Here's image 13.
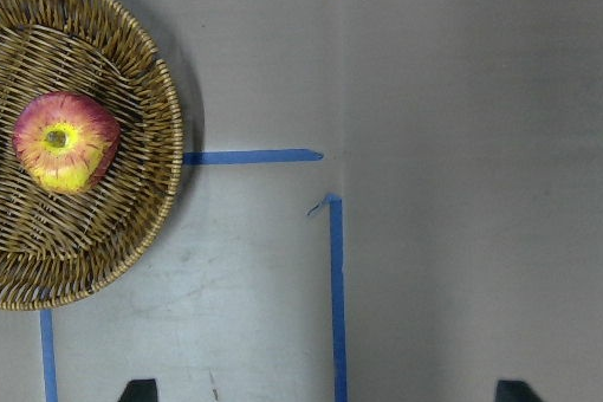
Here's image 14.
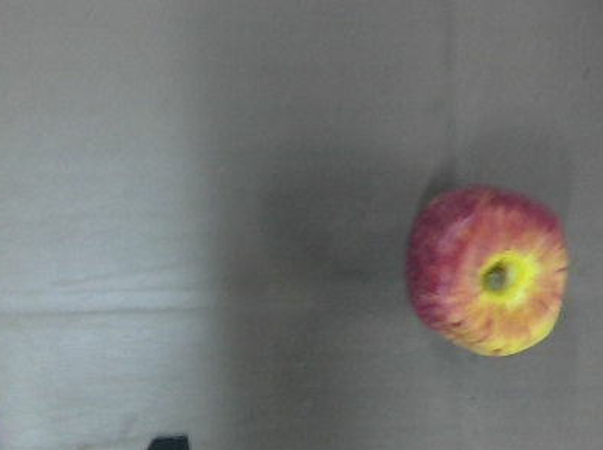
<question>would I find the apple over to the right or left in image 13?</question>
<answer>left</answer>
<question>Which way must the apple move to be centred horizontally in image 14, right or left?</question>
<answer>left</answer>
